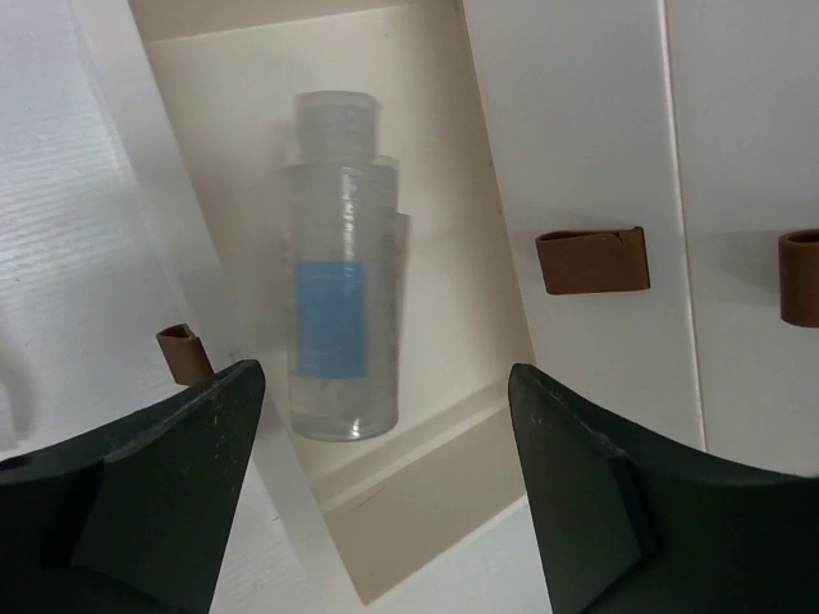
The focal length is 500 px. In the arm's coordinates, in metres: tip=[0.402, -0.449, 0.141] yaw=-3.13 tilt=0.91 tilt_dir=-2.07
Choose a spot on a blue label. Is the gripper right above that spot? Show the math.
Blue label: at (335, 308)
Going straight down, the gripper lands at: (307, 340)
Error right in the picture ≈ 0.009 m
Error up in the picture ≈ 0.013 m
Picture right, in the arm's axes = (cos(yaw), sin(yaw)) = (cos(-3.13), sin(-3.13)) = (-1.000, -0.012)
Picture up, in the arm's axes = (-sin(yaw), cos(yaw)) = (0.012, -1.000)
Move = error right · picture right + error up · picture up = 0.009 · (-1.000, -0.012) + 0.013 · (0.012, -1.000) = (-0.009, -0.013) m
Target = tip + move = (0.402, -0.449) + (-0.009, -0.013) = (0.393, -0.462) m
Length of the move = √((-0.009)² + (-0.013)²) = 0.016 m
Lined up (within 0.02 m)? 0.016 < 0.02, so yes
